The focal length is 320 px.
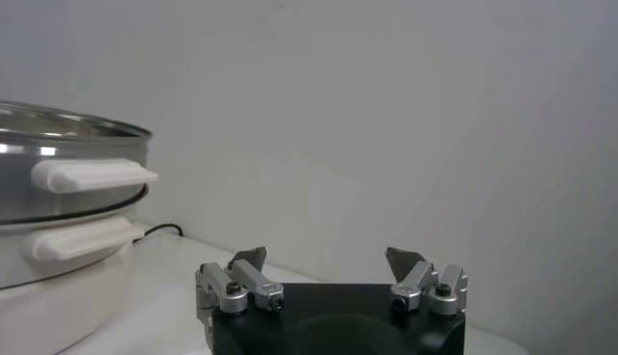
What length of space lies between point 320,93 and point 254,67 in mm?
135

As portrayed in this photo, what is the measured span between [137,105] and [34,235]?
467 millimetres

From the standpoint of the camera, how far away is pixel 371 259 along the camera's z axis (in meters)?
0.542

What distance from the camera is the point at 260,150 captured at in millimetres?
582

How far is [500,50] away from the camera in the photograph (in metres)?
0.449

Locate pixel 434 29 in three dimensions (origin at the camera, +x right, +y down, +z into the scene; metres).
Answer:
(0.182, -0.224, 0.472)

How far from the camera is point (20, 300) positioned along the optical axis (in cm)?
26.0

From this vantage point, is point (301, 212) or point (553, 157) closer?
point (553, 157)

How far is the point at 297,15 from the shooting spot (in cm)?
53.8

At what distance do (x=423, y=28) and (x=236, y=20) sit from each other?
1.072 feet

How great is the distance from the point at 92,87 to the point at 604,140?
3.013ft

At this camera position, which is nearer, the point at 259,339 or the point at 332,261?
the point at 259,339

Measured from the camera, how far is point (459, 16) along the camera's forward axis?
46.0 centimetres

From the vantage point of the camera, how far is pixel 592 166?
435 millimetres

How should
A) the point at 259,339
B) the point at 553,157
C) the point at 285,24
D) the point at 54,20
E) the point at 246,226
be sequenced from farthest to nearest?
the point at 54,20 > the point at 246,226 > the point at 285,24 > the point at 553,157 > the point at 259,339

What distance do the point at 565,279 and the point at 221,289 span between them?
20.91 inches

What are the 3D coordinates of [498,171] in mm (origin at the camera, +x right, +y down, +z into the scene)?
(278, -11, 469)

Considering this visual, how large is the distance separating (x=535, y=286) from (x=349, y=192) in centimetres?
31.6

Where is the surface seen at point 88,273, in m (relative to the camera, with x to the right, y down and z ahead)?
(-0.222, 0.094, 0.310)

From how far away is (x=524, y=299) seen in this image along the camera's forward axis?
0.481 meters

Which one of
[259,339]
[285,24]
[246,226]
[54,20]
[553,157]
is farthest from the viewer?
[54,20]

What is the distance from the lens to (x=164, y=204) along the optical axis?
0.657 meters
